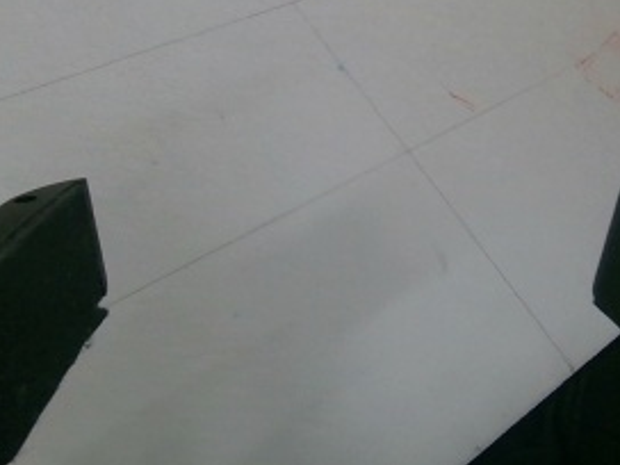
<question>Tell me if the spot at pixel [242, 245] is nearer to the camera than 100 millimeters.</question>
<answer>Nope.</answer>
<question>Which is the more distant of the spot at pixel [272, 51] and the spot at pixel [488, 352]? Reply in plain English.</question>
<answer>That would be the spot at pixel [272, 51].</answer>
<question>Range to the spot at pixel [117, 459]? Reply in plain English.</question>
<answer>Around 143 millimeters.</answer>
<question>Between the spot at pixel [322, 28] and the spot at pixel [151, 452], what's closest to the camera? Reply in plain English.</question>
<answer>Closer: the spot at pixel [151, 452]</answer>
